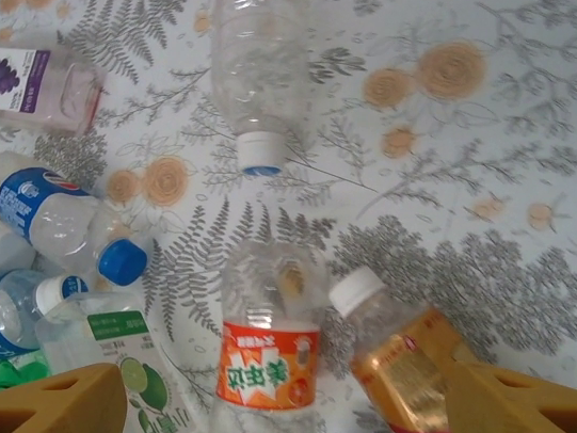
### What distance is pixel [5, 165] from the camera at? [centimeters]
30.9 cm

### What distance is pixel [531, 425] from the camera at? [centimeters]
6.4 cm

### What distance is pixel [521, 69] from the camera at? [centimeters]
25.7 cm

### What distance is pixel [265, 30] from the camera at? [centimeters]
26.2 cm

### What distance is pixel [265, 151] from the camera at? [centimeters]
25.5 cm

